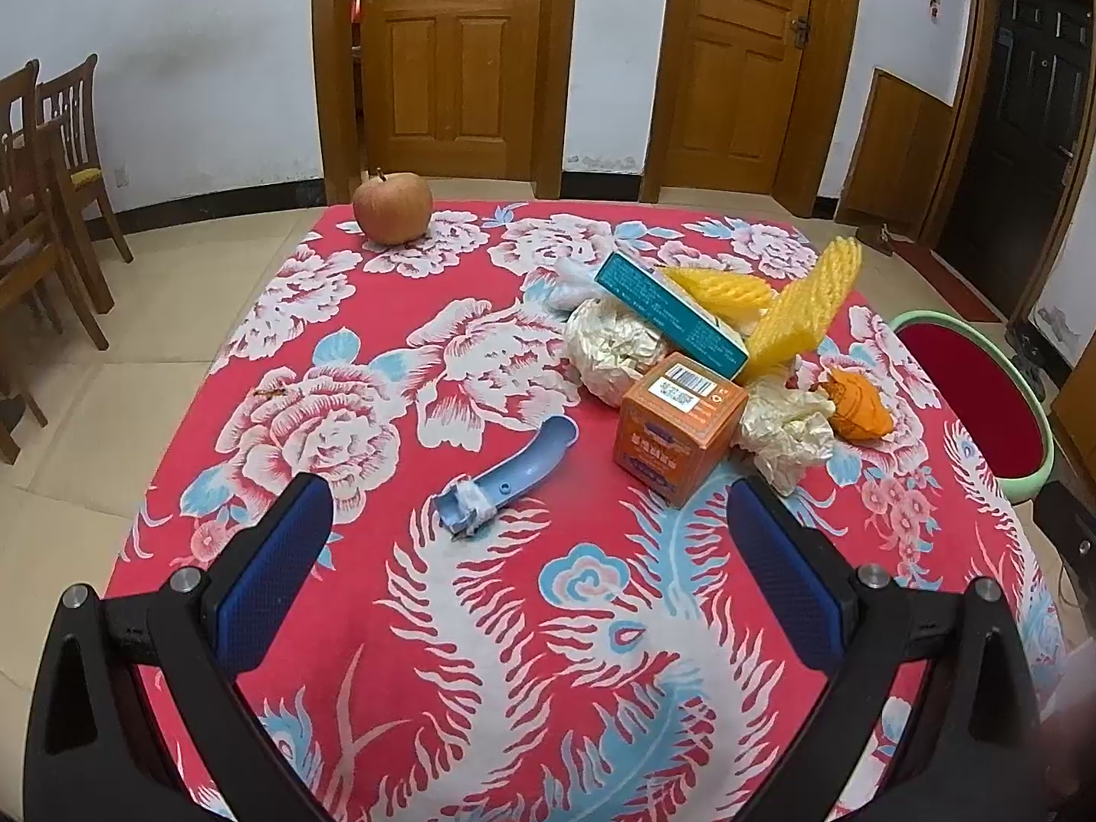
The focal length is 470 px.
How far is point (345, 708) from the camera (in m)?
0.13
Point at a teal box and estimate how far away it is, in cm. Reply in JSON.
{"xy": [647, 293], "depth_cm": 23.0}
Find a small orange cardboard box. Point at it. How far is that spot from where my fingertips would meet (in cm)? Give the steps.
Where the fingertips would meet: at (532, 464), depth ≈ 13.1 cm
Small orange cardboard box: at (681, 414), depth ≈ 19.2 cm
Ahead = object depth − fingertip depth = 19.2 − 13.1 = 6.1 cm
Right of the fingertips ≈ 6.3 cm
Down from the fingertips ≈ -0.4 cm
Straight-line distance = √(ahead² + right² + down²) = √(6.1² + 6.3² + (-0.4)²) = 8.8 cm
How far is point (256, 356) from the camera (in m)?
0.28
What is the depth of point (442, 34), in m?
1.66
